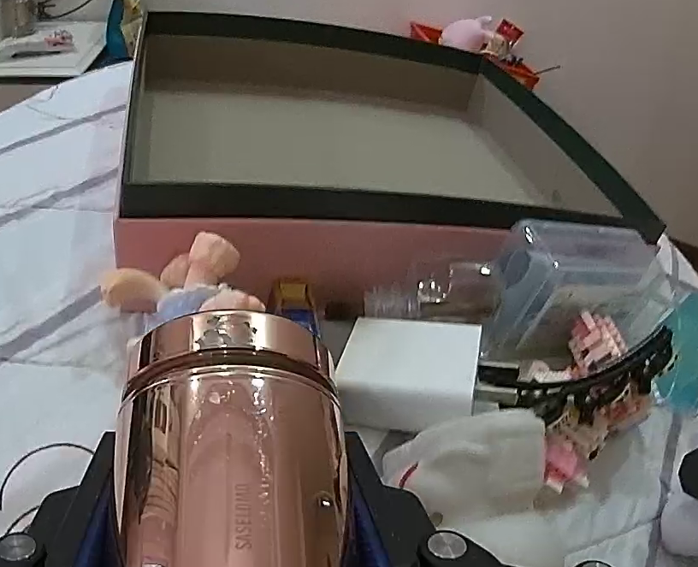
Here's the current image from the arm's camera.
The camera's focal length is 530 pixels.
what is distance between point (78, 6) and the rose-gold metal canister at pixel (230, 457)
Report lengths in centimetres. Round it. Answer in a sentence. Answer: The real-world distance between point (78, 6) and the rose-gold metal canister at pixel (230, 457) is approximately 149 centimetres.
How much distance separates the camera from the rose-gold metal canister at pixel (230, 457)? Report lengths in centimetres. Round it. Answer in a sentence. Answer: The distance from the camera to the rose-gold metal canister at pixel (230, 457) is 8 centimetres.
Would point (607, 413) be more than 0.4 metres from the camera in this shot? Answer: no
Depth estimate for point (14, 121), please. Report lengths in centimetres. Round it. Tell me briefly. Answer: Point (14, 121) is at a depth of 28 centimetres.
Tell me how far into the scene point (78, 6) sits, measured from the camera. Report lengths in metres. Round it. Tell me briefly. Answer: In camera coordinates, point (78, 6) has a depth of 1.15 metres.
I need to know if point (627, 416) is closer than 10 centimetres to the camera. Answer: no
